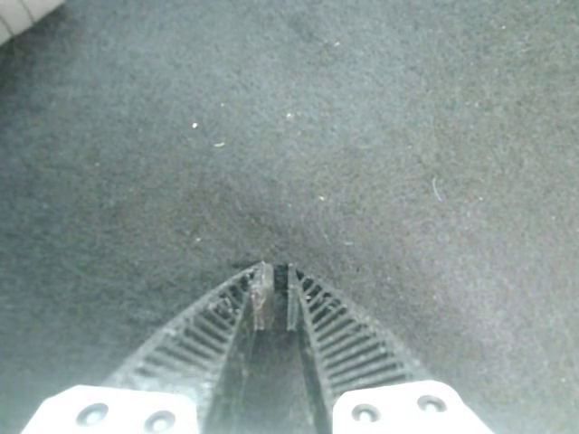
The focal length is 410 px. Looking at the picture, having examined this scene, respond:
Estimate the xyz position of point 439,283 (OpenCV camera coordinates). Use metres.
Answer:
(0.052, 0.025, 0.154)

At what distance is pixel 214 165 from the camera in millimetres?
139

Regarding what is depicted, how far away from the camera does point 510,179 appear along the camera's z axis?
0.523 feet

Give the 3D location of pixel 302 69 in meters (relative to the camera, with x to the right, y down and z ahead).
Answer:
(0.000, -0.056, 0.156)

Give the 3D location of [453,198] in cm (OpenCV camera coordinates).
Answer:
(5.8, -0.7, 15.7)

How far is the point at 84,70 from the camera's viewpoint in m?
0.147

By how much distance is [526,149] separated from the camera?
0.161 metres

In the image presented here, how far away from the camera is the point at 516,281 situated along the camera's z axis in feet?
0.514

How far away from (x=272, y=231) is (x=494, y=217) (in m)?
0.086

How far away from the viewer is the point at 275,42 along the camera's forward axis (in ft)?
0.510

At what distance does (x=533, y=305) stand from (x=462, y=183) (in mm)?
54

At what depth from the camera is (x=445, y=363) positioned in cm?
15.2

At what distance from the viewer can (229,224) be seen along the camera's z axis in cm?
13.8

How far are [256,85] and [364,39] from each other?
4.6 cm

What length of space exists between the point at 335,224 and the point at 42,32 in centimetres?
12.6

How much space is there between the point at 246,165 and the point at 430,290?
0.082m

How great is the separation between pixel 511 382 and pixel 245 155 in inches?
5.10

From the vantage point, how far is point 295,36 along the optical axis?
157 mm
